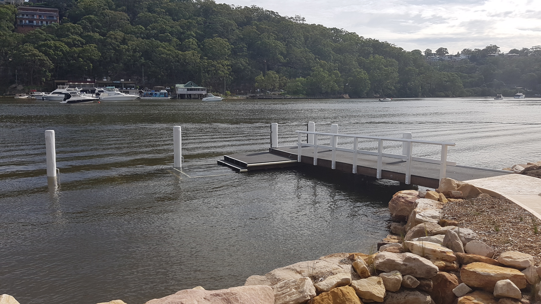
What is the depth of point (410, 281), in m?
5.191
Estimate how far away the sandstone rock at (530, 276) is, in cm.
459.4
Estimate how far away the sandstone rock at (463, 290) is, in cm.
489.1
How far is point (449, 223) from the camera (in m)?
7.043
